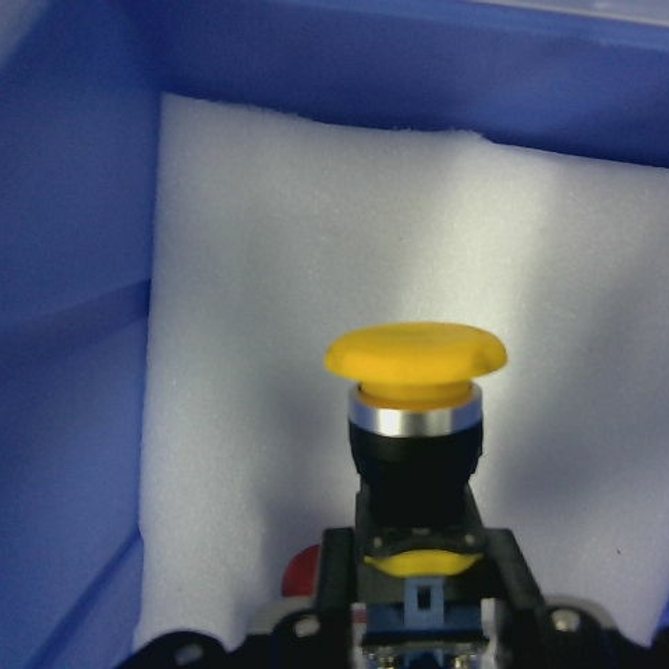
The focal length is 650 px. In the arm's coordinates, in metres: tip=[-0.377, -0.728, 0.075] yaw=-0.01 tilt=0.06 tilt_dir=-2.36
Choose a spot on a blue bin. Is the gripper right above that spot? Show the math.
Blue bin: at (39, 105)
Where the gripper would land: (417, 567)
Error right in the picture ≈ -0.074 m
Error up in the picture ≈ 0.108 m
Picture right, in the arm's axes = (cos(yaw), sin(yaw)) = (cos(-0.01), sin(-0.01)) = (1.000, -0.010)
Picture up, in the arm's axes = (-sin(yaw), cos(yaw)) = (0.010, 1.000)
Move = error right · picture right + error up · picture up = -0.074 · (1.000, -0.010) + 0.108 · (0.010, 1.000) = (-0.073, 0.109) m
New position = tip + move = (-0.377, -0.728) + (-0.073, 0.109) = (-0.450, -0.619) m
Length of the move = √((-0.073)² + 0.109²) = 0.131 m
Lined up (within 0.02 m)? 0.131 ≥ 0.02, so no
